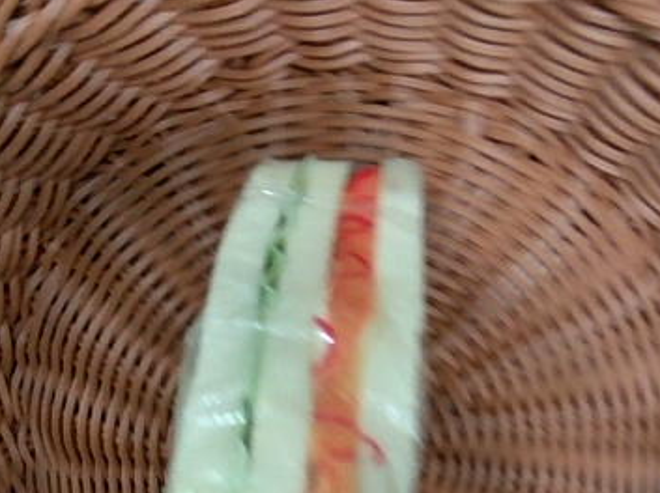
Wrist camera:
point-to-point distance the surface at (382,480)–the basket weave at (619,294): 10.9 centimetres.
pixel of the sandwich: (300,484)
